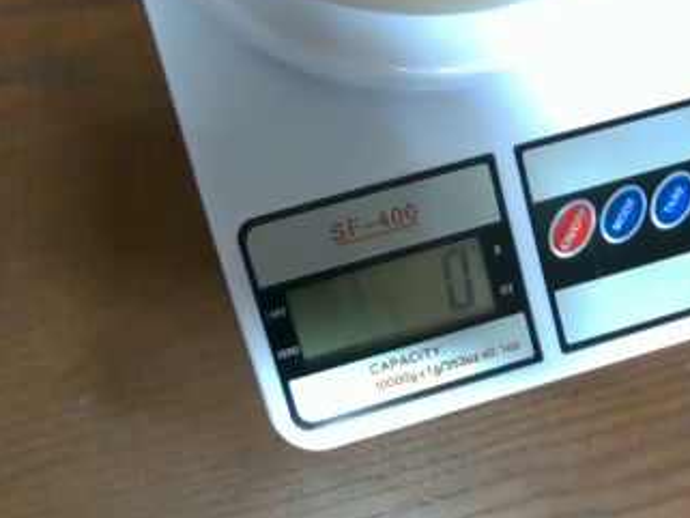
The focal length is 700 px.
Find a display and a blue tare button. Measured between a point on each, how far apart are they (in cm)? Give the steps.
Display: at (383, 304), depth ≈ 18.0 cm
Blue tare button: at (676, 196), depth ≈ 18.5 cm
Gap across the image ≈ 8.3 cm
Depth gap = 18.5 - 18.0 = 0.5 cm
Total distance = √(gap across the image² + depth gap²) = √(8.3² + 0.5²) = 8.3 cm
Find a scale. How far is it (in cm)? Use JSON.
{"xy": [493, 175], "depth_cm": 17.9}
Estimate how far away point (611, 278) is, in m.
0.186
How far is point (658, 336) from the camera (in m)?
0.190
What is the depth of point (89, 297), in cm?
19.2
